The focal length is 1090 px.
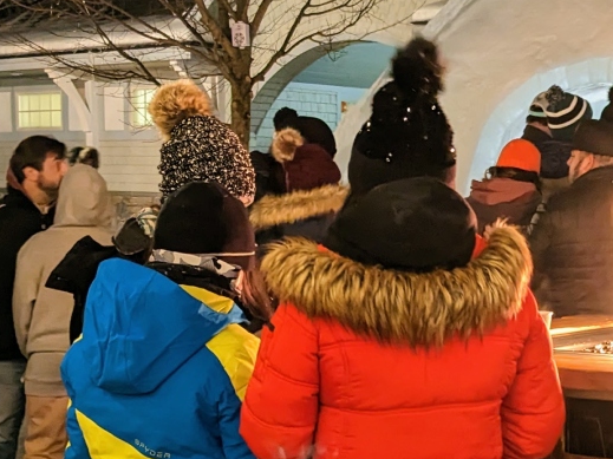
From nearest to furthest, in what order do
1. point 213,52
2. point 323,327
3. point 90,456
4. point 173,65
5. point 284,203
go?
point 323,327 < point 90,456 < point 284,203 < point 213,52 < point 173,65

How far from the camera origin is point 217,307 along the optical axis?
111 inches

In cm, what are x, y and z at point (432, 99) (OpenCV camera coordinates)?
(38, -39, 331)

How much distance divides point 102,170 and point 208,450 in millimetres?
14339

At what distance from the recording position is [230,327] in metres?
2.85

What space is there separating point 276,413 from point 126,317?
0.47 metres

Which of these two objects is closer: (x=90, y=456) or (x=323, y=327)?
(x=323, y=327)

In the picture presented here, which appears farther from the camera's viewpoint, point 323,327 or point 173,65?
point 173,65

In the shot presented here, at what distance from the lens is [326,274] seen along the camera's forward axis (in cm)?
251

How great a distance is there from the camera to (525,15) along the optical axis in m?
6.53

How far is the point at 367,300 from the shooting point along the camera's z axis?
247 cm

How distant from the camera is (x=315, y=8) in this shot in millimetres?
13389

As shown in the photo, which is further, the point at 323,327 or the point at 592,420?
the point at 592,420

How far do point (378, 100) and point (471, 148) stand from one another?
328cm

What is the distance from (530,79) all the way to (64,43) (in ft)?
34.3

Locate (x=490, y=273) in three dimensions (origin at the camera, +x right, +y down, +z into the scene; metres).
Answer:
(0.43, 0.10, 2.55)

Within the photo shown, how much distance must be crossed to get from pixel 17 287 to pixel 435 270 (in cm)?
293

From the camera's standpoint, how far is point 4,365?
5.29 m

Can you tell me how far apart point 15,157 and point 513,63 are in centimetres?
286

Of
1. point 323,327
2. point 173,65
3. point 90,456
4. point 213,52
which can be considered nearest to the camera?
point 323,327

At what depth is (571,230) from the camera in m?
4.83

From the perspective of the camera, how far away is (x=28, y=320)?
500 cm

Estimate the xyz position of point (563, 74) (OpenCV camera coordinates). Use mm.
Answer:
(1504, -909, 6330)
